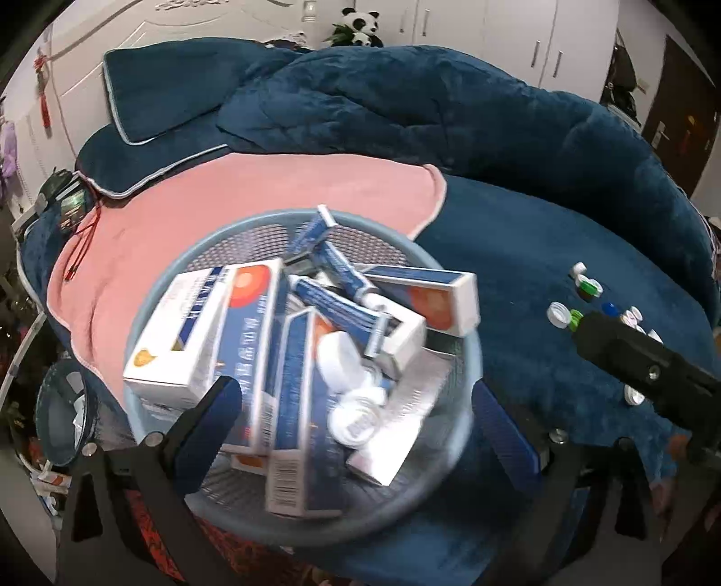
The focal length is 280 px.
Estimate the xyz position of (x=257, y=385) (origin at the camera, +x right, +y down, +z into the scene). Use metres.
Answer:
(-0.050, 0.043, 0.127)

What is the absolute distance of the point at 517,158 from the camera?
0.421 m

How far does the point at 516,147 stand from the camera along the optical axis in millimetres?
409

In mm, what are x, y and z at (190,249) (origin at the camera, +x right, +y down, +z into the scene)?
(-137, -40, 194)

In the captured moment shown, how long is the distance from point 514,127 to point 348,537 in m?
0.611

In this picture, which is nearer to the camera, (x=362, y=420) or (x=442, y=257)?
(x=362, y=420)

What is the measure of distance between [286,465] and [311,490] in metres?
0.017

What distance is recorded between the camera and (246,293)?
0.524ft

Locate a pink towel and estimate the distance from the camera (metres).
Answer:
(253,198), 0.364 metres

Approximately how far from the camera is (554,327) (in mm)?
258

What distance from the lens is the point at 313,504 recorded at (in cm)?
10.0

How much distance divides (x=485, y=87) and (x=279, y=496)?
635 millimetres

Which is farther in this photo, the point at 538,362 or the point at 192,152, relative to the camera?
the point at 192,152

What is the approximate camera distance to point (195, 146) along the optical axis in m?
0.427

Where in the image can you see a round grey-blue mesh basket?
(253, 230)

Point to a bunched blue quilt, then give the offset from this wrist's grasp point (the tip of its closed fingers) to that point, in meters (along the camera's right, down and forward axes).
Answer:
(451, 117), offset (0.178, -0.384, 0.300)

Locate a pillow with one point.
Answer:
[166, 94]

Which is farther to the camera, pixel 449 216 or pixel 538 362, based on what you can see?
pixel 449 216

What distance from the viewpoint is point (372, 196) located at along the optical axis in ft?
1.290

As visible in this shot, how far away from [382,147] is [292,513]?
57.1 centimetres

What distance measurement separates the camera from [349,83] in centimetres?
45.5
